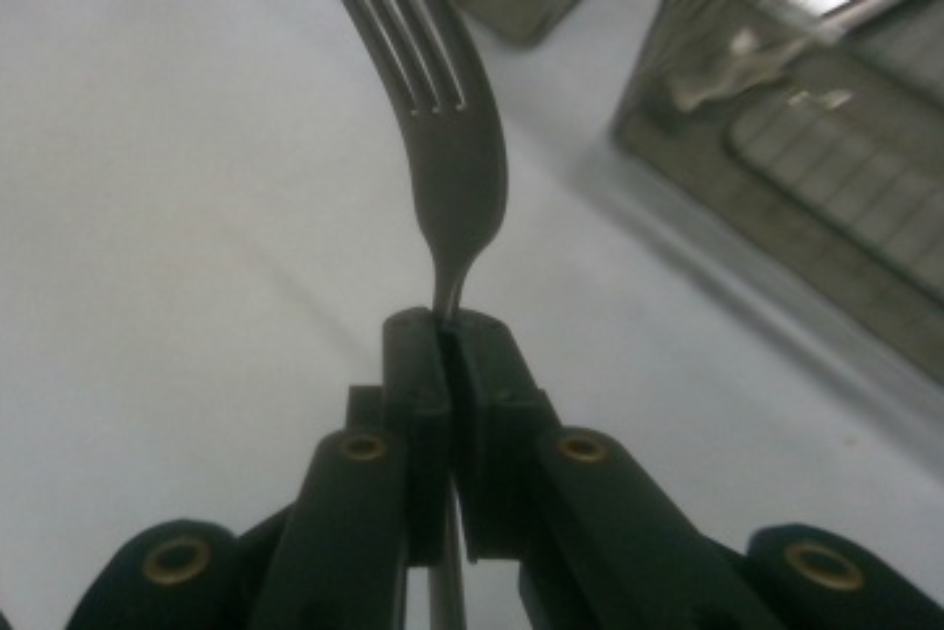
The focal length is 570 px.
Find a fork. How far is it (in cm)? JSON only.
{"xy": [413, 30], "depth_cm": 8.9}
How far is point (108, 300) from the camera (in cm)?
20.7
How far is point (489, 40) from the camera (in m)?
0.215
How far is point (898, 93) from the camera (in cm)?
11.6
